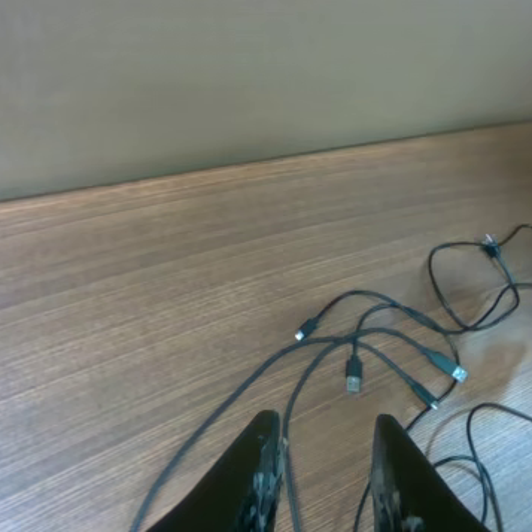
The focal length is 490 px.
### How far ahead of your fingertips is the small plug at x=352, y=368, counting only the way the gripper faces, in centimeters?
29.9 centimeters

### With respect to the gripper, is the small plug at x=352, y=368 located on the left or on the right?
Right

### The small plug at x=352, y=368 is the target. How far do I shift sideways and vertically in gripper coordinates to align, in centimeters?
Right by 2.0 centimeters, then down by 21.8 centimeters

